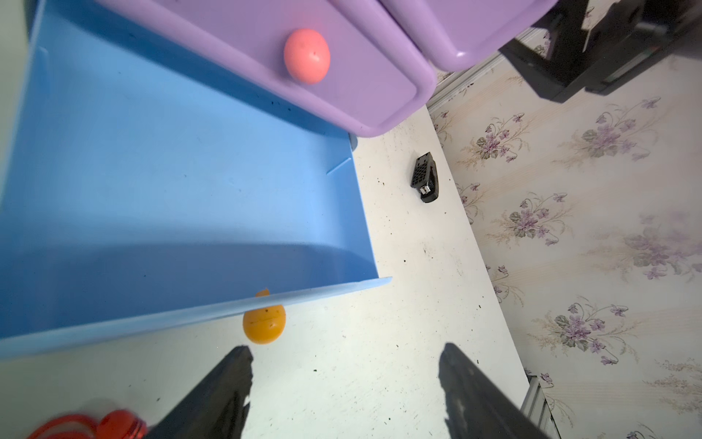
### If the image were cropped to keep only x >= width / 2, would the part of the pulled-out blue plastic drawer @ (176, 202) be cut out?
yes

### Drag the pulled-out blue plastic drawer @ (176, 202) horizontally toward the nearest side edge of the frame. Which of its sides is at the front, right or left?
left

